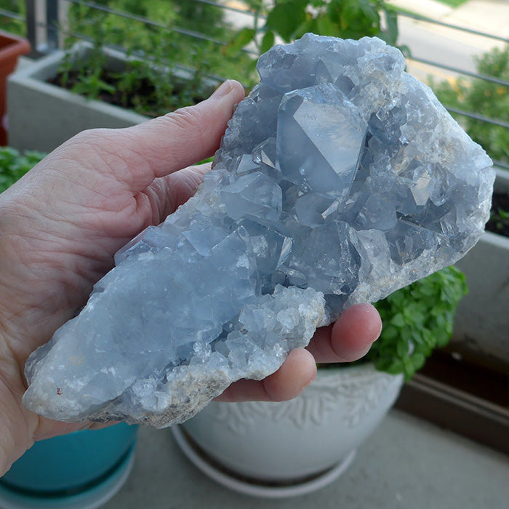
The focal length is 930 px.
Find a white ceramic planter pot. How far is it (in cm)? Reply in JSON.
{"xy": [297, 427], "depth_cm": 110.0}
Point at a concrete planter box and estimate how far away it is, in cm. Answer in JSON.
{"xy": [60, 105], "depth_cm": 139.8}
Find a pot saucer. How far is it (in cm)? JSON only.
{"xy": [256, 484], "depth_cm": 120.6}
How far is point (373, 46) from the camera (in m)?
0.855
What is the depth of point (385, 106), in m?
0.849
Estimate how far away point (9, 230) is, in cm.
85.8
